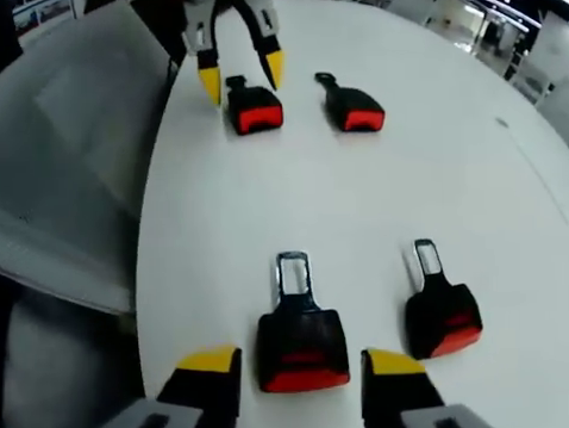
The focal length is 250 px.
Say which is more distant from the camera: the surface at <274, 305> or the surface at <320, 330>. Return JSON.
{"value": "surface at <274, 305>"}
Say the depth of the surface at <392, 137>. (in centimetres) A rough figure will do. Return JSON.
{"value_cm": 26}
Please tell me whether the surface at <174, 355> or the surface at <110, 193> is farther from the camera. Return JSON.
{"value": "surface at <110, 193>"}
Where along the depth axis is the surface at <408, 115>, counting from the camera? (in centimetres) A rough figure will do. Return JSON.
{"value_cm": 30}
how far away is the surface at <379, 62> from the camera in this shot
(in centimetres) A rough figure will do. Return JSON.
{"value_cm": 41}
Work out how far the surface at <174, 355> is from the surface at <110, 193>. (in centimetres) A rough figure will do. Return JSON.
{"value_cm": 16}
